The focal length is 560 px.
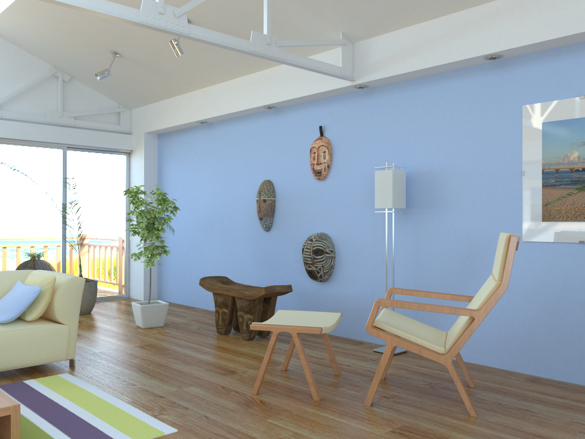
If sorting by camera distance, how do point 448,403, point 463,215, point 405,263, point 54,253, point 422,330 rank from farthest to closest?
point 54,253
point 405,263
point 463,215
point 422,330
point 448,403

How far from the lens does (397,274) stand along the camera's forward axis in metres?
4.66

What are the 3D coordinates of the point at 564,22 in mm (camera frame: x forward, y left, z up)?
(3492, -1694, 1224)

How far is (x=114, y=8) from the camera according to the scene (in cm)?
329

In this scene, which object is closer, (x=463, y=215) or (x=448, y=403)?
(x=448, y=403)

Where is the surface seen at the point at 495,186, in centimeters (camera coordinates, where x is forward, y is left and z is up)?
(404, -145, 24)

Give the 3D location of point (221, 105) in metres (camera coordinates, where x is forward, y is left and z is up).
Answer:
(6.13, 0.77, 1.24)

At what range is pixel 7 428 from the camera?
2583 mm

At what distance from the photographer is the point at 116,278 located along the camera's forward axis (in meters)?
7.57

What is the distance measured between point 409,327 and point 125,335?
2.84 m

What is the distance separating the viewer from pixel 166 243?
289 inches

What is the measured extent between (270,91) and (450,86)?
6.25ft

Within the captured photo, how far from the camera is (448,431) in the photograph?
2.80 meters

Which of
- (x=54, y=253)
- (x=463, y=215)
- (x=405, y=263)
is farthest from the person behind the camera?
(x=54, y=253)

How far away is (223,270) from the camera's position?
6.43 m

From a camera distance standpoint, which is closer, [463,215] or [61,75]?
[463,215]

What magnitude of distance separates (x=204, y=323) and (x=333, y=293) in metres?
1.47

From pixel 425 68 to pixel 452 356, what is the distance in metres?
2.23

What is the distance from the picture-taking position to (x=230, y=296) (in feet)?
16.7

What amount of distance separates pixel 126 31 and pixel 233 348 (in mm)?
3312

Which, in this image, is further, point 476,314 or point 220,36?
point 220,36

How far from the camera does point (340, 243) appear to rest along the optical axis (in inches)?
202

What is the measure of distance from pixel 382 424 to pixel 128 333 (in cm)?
308
